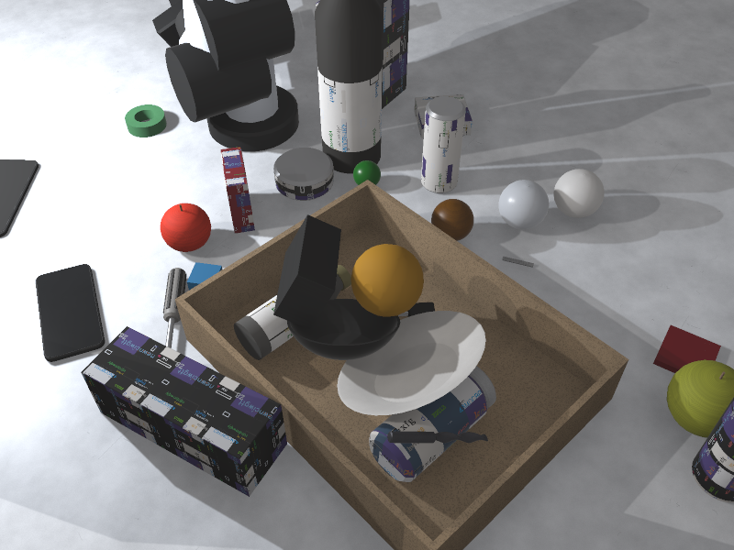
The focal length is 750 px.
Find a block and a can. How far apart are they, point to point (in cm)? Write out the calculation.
Block: at (308, 272), depth ≈ 79.5 cm
Can: at (442, 144), depth ≈ 101.4 cm
Offset in the image plane ≈ 23.8 cm
Depth offset = 101.4 − 79.5 = 21.9 cm
Distance = √(offset in the image plane² + depth offset²) = √(23.8² + 21.9²) = 32.3 cm
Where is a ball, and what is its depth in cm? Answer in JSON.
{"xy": [367, 172], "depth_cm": 106.1}
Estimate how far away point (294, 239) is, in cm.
88.2
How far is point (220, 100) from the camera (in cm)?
106.2
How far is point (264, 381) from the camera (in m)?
0.776
